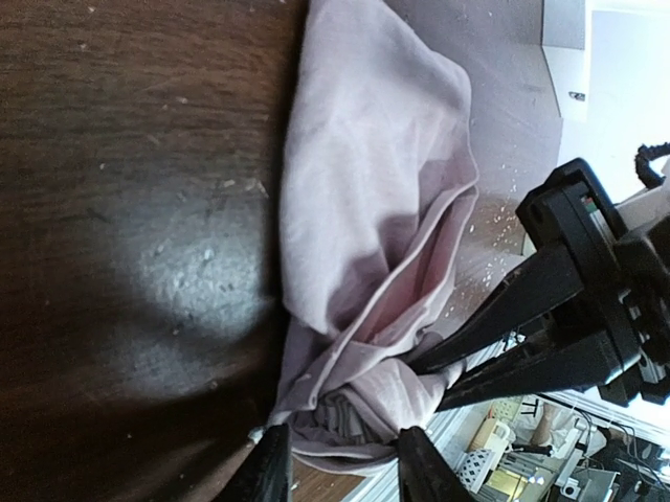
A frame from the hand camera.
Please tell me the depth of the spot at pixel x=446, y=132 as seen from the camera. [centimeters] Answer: Estimated at 11.8 centimeters.
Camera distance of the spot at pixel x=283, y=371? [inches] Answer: Roughly 3.7 inches.
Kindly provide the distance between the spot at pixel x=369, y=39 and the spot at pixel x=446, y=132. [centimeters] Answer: roughly 5.5 centimeters
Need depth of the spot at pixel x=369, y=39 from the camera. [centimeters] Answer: It's 7.4 centimeters away.
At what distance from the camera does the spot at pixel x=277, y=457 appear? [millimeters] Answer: The camera is 77 millimeters from the spot at pixel x=277, y=457.
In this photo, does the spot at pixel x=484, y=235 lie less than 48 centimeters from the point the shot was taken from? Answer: yes
